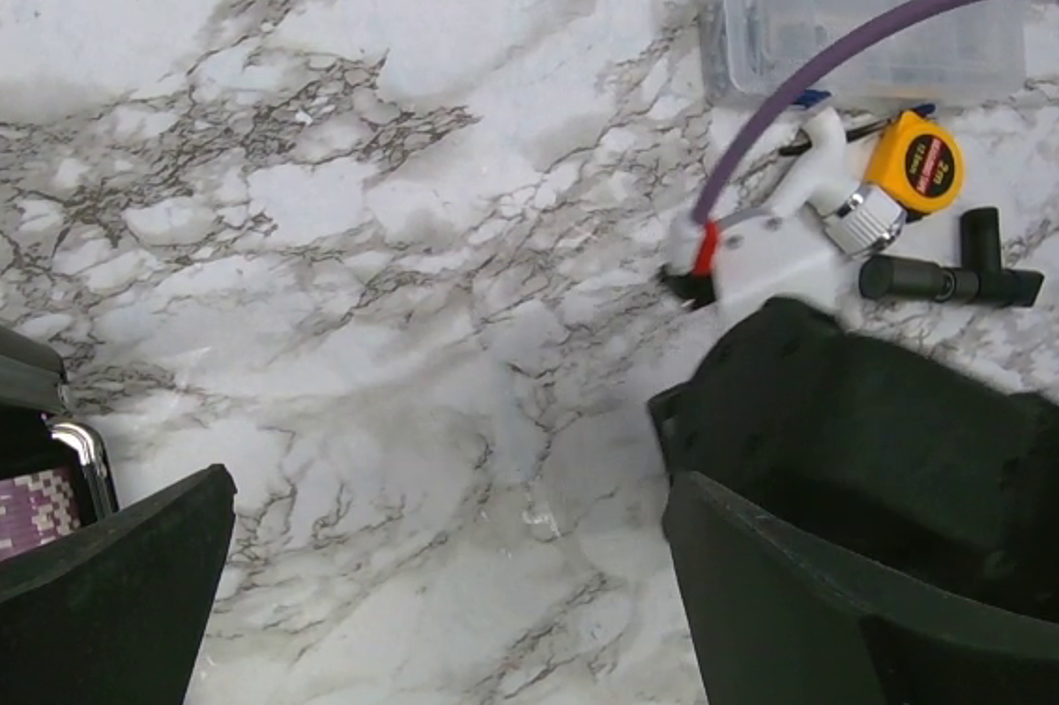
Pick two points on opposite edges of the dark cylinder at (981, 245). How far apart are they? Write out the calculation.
Physical size: about 4.3 cm
Opposite edges: (981, 208), (981, 273)
Apparent size = 273 - 208 = 65 px
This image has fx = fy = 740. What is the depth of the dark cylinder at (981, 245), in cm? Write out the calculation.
Depth = focal length * physical size / apparent size = 740 * 4.3 / 65 = 49.0 cm
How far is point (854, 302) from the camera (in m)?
0.46
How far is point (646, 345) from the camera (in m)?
0.42
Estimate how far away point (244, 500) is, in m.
0.36
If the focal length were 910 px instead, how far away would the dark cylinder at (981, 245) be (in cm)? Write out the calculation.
Depth = focal length * physical size / apparent size = 910 * 4.3 / 65 = 60.2 cm
